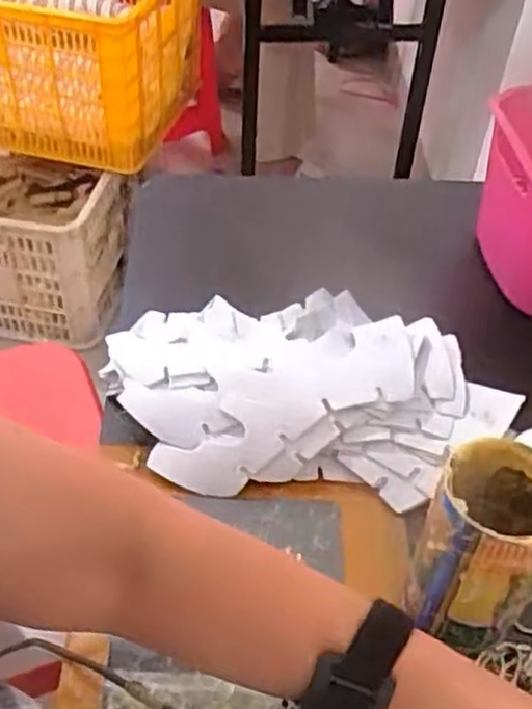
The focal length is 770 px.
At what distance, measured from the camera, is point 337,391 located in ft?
1.76

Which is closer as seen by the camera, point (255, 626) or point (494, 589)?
point (255, 626)

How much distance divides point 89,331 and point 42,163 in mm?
447

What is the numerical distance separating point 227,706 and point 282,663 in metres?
0.11

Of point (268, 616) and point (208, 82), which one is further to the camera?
point (208, 82)

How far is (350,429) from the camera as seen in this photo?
533mm

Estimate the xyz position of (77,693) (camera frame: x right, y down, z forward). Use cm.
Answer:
(-10.6, 19.2, 42.3)

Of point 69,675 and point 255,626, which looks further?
point 69,675

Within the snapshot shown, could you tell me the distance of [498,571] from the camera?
0.39 meters

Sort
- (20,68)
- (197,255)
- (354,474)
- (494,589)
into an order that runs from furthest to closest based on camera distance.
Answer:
(20,68)
(197,255)
(354,474)
(494,589)

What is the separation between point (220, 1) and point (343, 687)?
174.7cm

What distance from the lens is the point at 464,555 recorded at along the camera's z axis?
394 millimetres

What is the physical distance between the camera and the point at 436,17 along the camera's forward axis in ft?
5.16

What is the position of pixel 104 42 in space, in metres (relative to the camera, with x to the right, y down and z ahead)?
(-0.283, -0.545, 1.365)

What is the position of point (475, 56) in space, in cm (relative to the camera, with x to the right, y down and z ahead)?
(42.7, -60.8, 164.9)

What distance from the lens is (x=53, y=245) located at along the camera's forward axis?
1.47 meters

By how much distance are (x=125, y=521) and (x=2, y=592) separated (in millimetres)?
60

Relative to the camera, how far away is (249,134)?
1783mm

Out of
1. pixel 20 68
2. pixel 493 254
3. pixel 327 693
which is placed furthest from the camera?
pixel 20 68

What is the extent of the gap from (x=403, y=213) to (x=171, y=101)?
1008 mm

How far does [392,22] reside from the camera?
1.57 metres

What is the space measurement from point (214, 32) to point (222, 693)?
206.4 cm

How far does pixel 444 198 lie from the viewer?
0.77 meters
